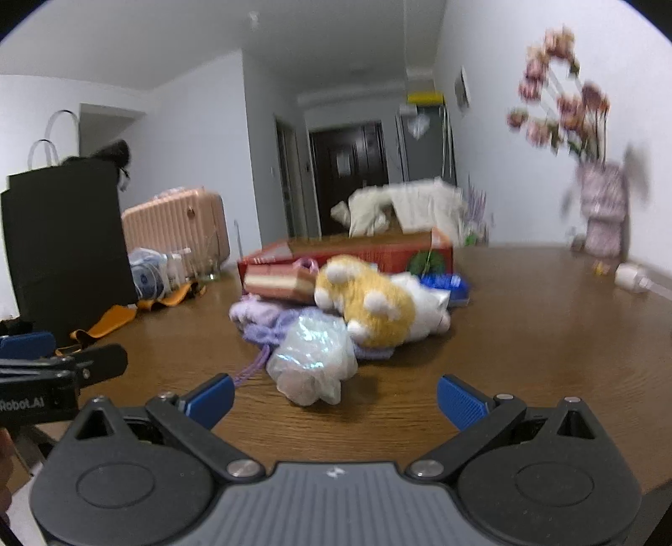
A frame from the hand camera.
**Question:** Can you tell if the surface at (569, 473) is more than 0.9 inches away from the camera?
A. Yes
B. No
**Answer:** A. Yes

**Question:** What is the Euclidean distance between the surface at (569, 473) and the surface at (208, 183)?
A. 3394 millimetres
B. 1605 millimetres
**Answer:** A. 3394 millimetres

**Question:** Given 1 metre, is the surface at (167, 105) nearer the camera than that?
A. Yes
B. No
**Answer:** B. No

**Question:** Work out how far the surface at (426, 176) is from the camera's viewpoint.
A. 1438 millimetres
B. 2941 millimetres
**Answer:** B. 2941 millimetres

